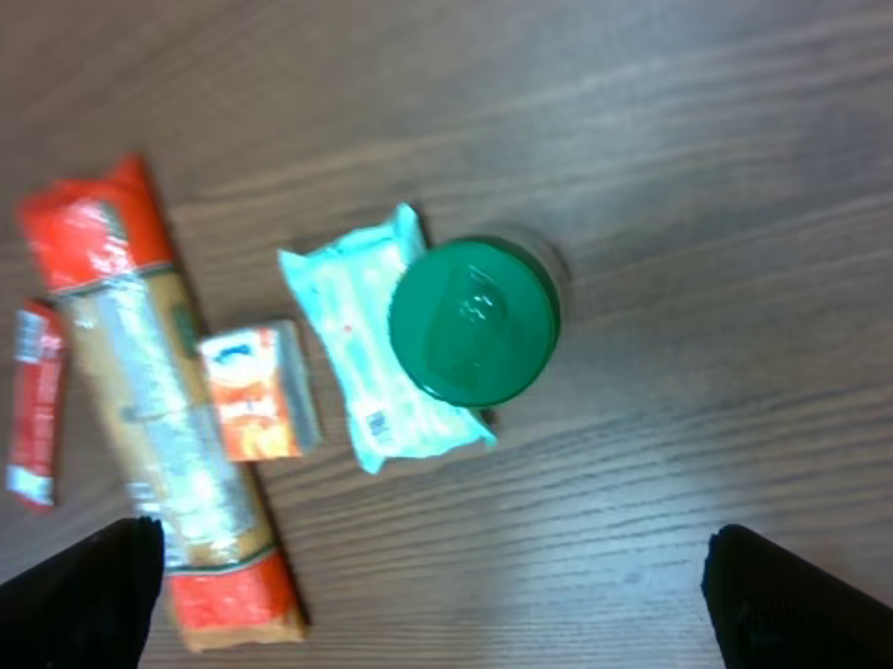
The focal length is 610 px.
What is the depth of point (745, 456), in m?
0.296
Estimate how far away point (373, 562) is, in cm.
37.2
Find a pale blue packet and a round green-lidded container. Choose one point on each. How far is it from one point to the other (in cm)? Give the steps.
Pale blue packet: at (406, 426), depth ≈ 32.3 cm
Round green-lidded container: at (475, 300), depth ≈ 23.0 cm
Gap across the image ≈ 7.0 cm
Depth gap = 32.3 - 23.0 = 9.3 cm
Distance = √(gap across the image² + depth gap²) = √(7.0² + 9.3²) = 11.6 cm
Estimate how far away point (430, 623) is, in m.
0.371
